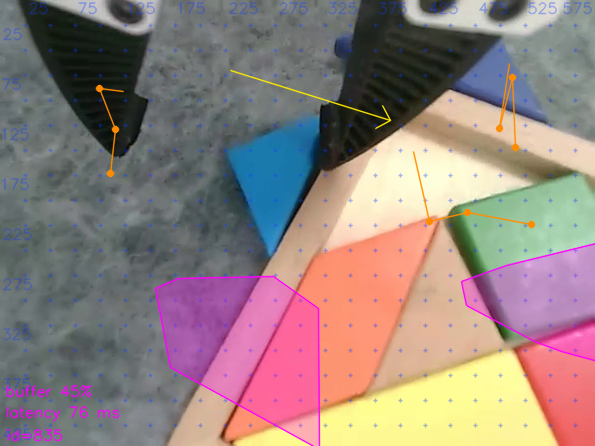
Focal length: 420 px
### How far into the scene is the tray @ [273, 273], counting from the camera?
0.113 metres

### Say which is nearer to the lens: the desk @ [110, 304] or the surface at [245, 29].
the desk @ [110, 304]

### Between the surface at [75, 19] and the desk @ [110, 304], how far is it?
0.074 metres

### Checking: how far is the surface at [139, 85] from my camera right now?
0.142 metres

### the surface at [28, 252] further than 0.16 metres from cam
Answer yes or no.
no

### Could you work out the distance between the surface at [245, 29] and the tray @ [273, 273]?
0.089 metres

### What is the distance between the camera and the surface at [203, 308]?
0.118 metres

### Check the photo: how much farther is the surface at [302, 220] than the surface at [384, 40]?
0.036 metres

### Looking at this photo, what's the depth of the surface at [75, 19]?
0.076 metres

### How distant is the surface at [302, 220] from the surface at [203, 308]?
0.037 metres

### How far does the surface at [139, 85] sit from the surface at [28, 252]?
0.063 metres

